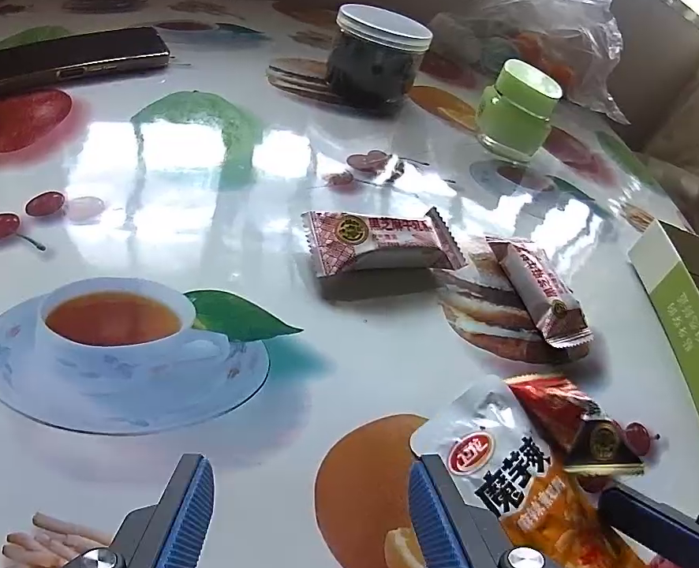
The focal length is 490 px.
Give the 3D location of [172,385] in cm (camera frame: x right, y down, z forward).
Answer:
(-6.0, 3.4, 15.5)

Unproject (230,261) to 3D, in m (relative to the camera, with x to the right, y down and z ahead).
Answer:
(-0.050, -0.010, 0.200)

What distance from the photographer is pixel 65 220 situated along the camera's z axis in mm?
191

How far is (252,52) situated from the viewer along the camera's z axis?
35.9 centimetres

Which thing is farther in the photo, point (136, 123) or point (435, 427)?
point (136, 123)

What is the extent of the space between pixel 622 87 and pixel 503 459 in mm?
729

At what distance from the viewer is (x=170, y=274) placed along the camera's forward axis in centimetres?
18.6

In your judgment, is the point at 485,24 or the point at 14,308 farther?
the point at 485,24

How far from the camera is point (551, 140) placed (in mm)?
412

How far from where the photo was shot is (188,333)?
171 mm

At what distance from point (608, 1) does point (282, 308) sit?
488mm

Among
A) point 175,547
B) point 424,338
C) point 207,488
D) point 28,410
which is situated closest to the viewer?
point 175,547

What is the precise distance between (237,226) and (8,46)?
1.009 feet

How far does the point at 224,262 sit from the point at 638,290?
0.263 metres

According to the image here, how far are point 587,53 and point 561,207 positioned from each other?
24.6 centimetres

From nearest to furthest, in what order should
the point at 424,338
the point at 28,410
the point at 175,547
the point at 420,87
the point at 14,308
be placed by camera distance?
1. the point at 175,547
2. the point at 28,410
3. the point at 14,308
4. the point at 424,338
5. the point at 420,87

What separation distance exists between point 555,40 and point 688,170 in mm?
405

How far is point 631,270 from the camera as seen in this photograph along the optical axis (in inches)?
11.80

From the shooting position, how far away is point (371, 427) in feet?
0.545

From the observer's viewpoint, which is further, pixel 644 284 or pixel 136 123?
pixel 644 284

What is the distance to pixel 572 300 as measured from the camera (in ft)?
0.724

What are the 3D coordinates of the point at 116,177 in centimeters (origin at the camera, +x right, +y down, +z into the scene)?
(-11.3, -5.5, 21.7)

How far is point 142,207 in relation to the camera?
0.681ft
